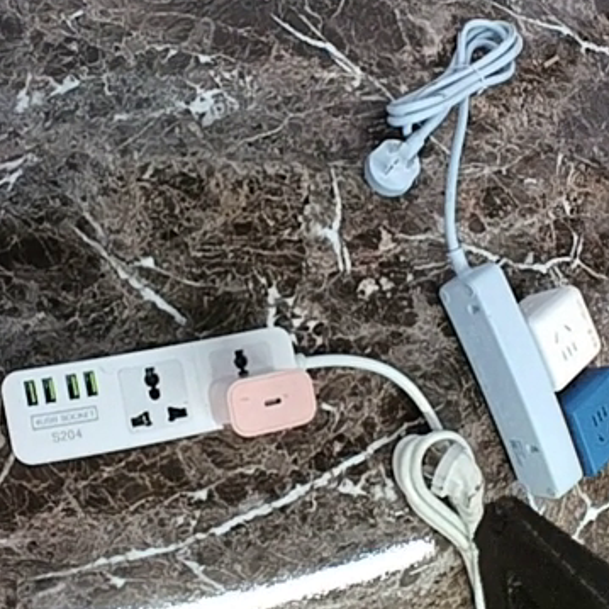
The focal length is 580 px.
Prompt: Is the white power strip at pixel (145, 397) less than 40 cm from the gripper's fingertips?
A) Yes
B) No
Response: A)

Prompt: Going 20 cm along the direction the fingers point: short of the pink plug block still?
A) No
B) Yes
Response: A)

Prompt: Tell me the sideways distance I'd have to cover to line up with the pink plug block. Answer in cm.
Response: Right 1.5 cm

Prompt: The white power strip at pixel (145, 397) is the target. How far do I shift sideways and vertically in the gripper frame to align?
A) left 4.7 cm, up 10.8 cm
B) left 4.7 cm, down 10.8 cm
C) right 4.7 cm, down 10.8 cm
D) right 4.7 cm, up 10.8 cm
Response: B)

